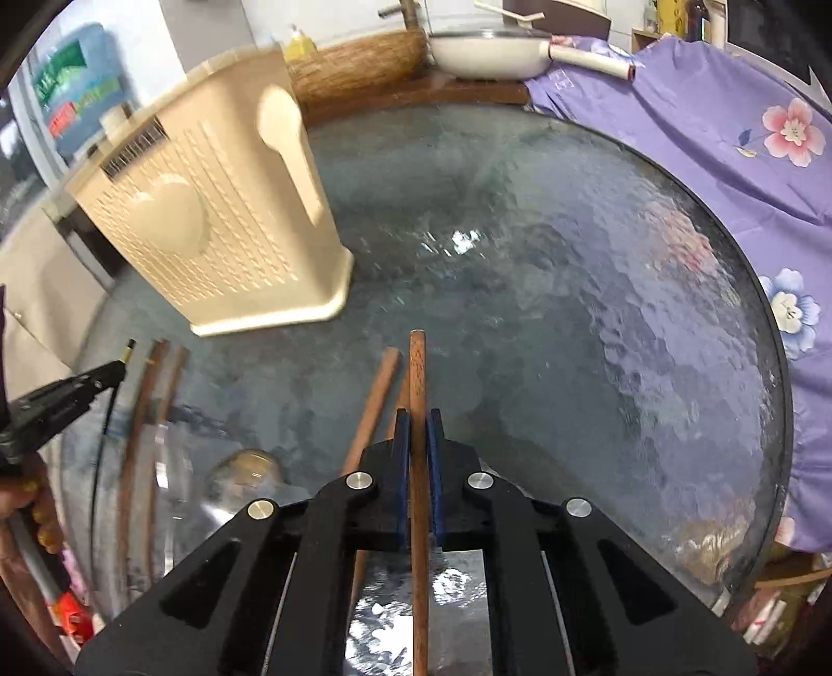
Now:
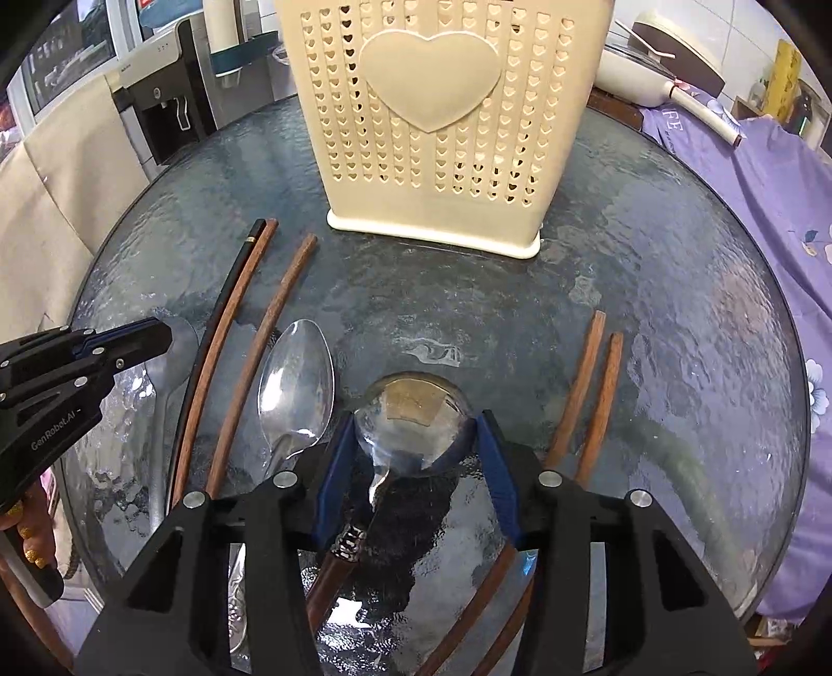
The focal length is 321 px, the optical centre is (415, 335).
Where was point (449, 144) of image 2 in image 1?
[214, 257]
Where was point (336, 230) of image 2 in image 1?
[202, 337]
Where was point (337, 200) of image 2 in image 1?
[190, 316]
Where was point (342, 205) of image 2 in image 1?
[194, 318]
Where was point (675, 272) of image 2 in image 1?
[526, 257]
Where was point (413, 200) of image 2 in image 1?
[226, 302]
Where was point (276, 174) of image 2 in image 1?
hidden
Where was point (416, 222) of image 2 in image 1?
[242, 316]
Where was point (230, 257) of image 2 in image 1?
[144, 376]
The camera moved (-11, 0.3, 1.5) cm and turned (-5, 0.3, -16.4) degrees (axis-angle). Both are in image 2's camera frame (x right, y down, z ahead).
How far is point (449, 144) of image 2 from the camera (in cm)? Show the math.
Same point in image 1: (214, 257)
Lens distortion: too large to triangulate
Depth by eye ≈ 12.8 cm
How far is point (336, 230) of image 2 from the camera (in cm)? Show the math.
Same point in image 1: (202, 337)
Lens distortion: too large to triangulate
Depth by eye ≈ 19.2 cm
